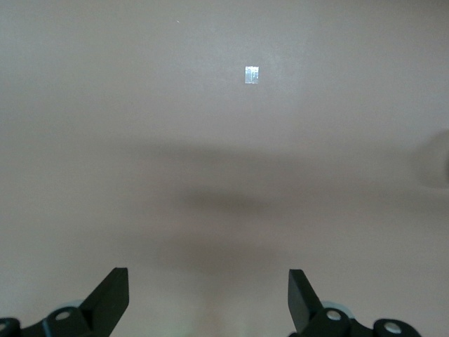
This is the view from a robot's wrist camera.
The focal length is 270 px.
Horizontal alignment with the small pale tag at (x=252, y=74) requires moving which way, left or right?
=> right
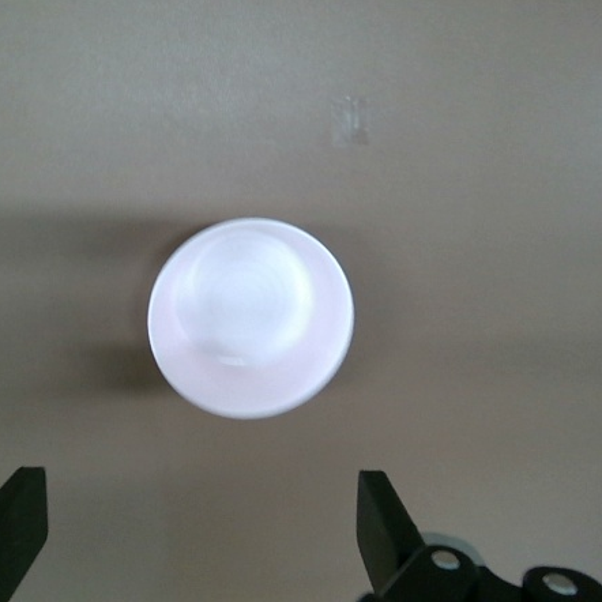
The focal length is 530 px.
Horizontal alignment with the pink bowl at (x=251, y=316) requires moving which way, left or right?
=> right
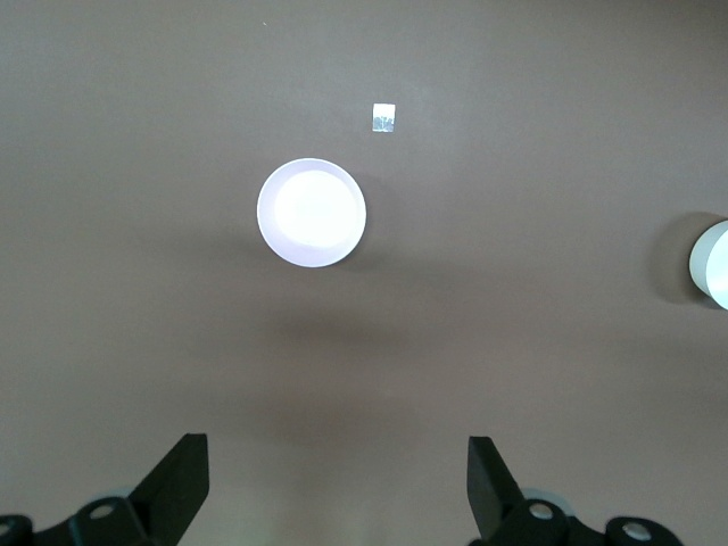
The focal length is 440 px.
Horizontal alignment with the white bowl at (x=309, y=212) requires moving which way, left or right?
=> left
